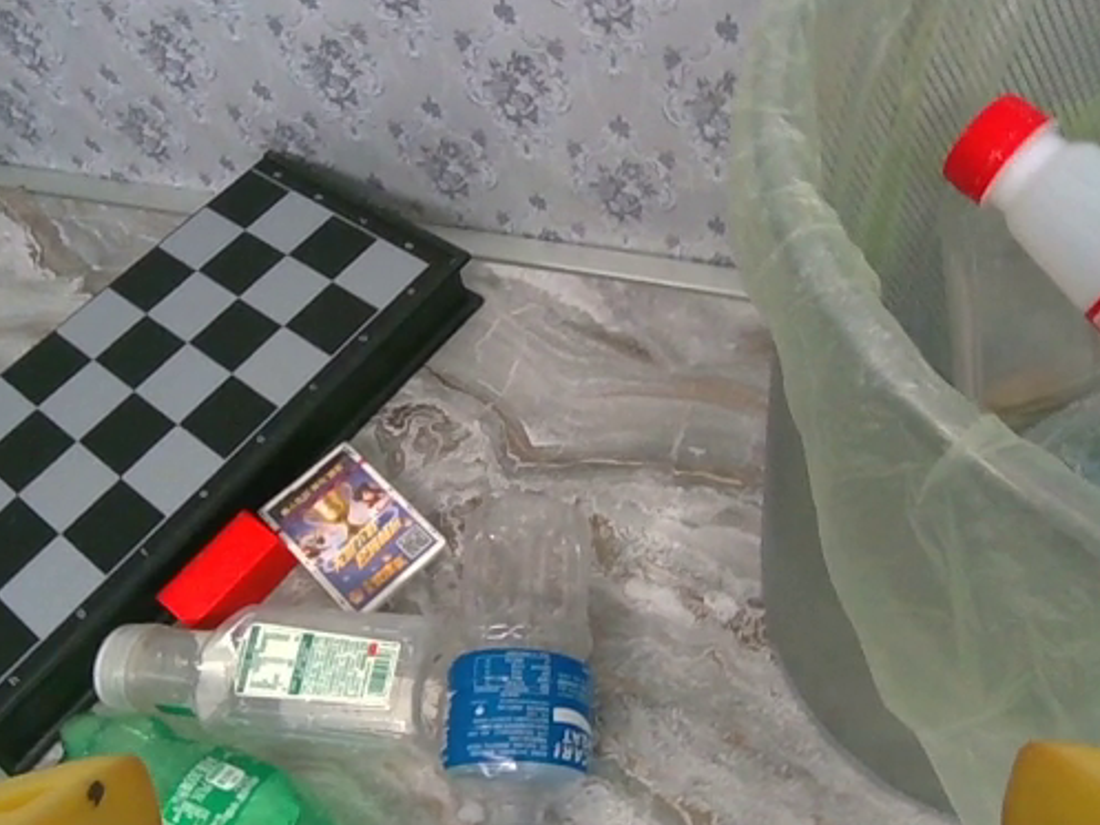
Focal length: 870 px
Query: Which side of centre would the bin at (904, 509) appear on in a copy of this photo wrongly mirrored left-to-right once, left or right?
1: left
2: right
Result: 1
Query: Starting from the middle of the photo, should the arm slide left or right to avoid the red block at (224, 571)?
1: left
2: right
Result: 2
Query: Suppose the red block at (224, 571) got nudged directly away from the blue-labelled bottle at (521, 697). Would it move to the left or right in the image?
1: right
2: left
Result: 2
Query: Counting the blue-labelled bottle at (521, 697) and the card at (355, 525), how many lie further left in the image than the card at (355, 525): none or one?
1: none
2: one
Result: 1
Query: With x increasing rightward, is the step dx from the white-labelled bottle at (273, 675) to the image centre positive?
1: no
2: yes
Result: 2
